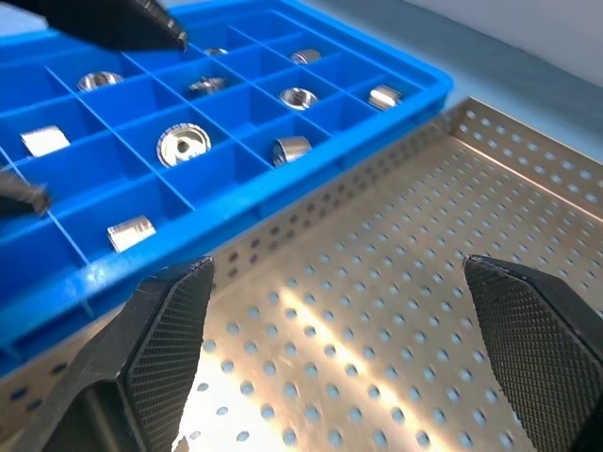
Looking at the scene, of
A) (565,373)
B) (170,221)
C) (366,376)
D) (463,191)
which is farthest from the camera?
(463,191)

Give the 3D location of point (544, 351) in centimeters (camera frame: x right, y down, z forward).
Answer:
(4.7, 2.4, 7.0)

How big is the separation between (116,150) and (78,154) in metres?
0.024

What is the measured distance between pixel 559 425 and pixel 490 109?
326mm

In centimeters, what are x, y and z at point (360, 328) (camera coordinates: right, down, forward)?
(3.9, 6.2, 22.2)

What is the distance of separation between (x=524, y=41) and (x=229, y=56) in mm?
458

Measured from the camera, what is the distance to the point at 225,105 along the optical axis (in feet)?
0.986

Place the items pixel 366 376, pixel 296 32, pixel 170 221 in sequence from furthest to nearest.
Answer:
pixel 296 32
pixel 170 221
pixel 366 376

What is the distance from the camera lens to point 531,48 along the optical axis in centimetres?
53.4

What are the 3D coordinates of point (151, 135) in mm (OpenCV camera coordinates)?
(-104, -65, 267)

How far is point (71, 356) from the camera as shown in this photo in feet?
0.517

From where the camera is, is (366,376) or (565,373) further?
(366,376)

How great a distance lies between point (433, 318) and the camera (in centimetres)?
23.8

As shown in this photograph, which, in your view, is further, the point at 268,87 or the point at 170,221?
the point at 268,87

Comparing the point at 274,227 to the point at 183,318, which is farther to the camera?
the point at 274,227

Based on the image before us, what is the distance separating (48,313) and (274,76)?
25.2cm

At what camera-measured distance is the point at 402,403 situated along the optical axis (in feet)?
0.647

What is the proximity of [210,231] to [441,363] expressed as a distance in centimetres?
15.4

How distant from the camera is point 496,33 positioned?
0.556m

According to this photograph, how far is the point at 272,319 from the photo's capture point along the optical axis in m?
0.215

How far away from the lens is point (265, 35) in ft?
1.330

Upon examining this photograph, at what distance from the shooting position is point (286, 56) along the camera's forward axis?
0.378 meters

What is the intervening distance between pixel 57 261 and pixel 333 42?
0.303 metres
